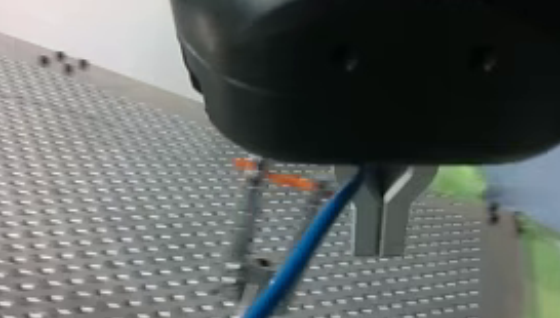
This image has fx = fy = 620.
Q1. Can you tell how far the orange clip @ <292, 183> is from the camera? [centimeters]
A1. Approximately 59.7 centimeters

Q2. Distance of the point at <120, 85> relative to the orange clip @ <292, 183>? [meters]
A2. Approximately 0.259 meters

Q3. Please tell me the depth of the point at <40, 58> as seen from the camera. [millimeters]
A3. Approximately 751 millimeters

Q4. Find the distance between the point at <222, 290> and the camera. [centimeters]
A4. Approximately 42.6 centimeters

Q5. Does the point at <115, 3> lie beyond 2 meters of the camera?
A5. No

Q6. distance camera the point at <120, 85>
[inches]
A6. Approximately 28.9 inches

